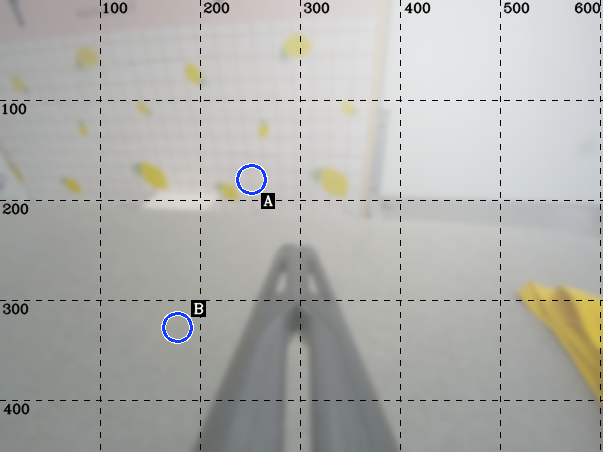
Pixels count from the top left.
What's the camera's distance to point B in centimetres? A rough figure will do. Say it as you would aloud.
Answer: twenty-six centimetres
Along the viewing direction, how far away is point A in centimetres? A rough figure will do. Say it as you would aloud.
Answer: ninety-six centimetres
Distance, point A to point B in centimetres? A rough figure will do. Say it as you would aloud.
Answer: seventy-four centimetres
